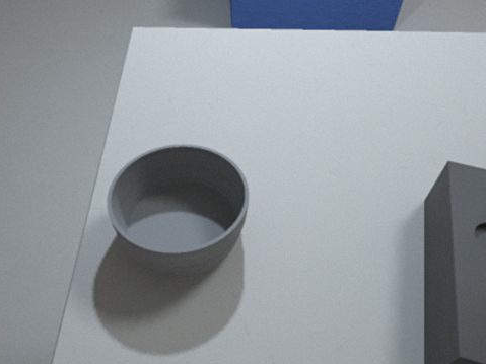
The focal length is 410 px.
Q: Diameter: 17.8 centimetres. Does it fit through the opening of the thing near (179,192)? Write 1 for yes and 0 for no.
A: 0
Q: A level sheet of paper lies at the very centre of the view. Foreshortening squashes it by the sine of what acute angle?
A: 49 degrees
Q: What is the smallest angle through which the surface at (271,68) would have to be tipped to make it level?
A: 0 degrees
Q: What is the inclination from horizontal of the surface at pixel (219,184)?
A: 79 degrees
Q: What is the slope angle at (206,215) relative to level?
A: 0 degrees
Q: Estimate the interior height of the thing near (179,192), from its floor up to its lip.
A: 3.9 centimetres
